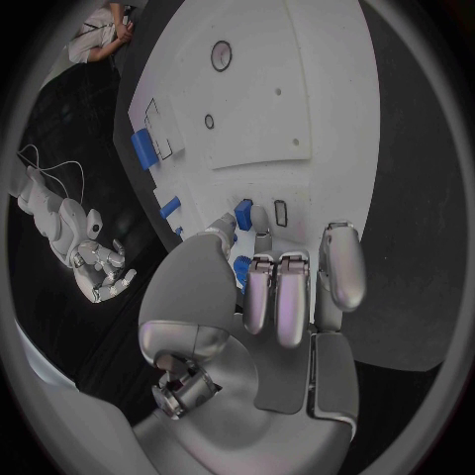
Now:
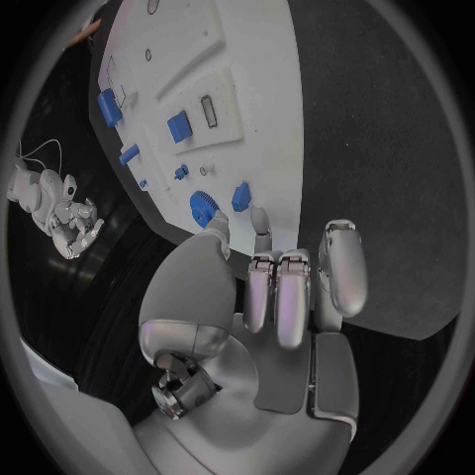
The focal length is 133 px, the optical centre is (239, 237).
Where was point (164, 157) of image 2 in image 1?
[210, 218]
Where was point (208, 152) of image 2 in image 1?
hidden
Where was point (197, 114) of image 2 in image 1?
[265, 208]
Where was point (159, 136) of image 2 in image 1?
[208, 199]
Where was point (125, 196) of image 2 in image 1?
[143, 217]
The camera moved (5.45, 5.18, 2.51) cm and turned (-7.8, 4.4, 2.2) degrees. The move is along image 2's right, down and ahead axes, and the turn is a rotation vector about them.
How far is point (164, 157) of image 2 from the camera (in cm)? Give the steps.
In image 1: (210, 218)
Lens distortion: too large to triangulate
Estimated depth ≈ 18.1 cm
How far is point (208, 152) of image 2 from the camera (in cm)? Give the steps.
In image 1: hidden, so can't triangulate
Estimated depth ≈ 13.7 cm
